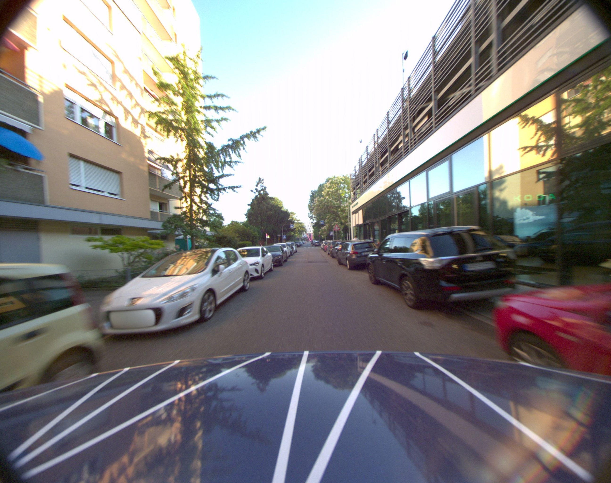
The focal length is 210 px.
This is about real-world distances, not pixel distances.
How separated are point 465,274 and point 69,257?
13087 millimetres

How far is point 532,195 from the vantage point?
2357 centimetres

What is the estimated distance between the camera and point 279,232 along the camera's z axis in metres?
57.1

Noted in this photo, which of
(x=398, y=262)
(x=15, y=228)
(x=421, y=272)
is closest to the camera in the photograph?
(x=421, y=272)

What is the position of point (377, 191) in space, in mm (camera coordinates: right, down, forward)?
(5548, -4121, 16903)

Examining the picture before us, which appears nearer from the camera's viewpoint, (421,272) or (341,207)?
(421,272)

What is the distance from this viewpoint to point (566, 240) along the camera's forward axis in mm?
4680

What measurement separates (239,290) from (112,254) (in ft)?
19.8

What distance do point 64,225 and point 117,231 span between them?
8.23 feet

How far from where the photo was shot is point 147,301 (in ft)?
12.4

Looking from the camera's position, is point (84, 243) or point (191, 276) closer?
point (191, 276)

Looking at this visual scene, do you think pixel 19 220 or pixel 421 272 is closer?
pixel 421 272

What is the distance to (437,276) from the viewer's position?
379 cm

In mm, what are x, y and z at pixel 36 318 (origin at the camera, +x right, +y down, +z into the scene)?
(-2501, 687, 1990)

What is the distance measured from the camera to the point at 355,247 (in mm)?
10794

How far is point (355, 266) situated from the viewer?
418 inches

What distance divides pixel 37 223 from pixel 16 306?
8.85 metres

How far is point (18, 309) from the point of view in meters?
1.87

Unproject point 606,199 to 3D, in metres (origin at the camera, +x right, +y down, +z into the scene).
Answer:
(19.67, -2.91, 14.07)

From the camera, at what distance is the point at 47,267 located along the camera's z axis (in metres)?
7.77

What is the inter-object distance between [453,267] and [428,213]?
7269 millimetres

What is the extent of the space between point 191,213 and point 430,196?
14.2m

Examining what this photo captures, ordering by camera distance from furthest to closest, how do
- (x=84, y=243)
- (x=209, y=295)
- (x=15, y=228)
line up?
1. (x=84, y=243)
2. (x=15, y=228)
3. (x=209, y=295)
